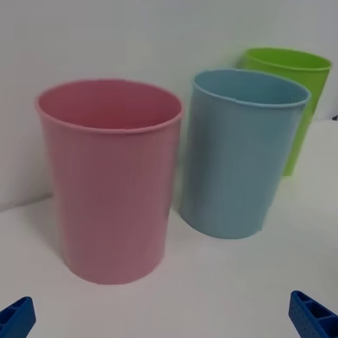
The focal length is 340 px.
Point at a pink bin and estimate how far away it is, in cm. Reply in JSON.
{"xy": [114, 182], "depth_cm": 35.6}
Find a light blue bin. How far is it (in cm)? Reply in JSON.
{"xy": [239, 151], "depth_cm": 45.7}
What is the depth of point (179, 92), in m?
0.640
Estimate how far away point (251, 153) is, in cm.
45.9
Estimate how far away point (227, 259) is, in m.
0.512
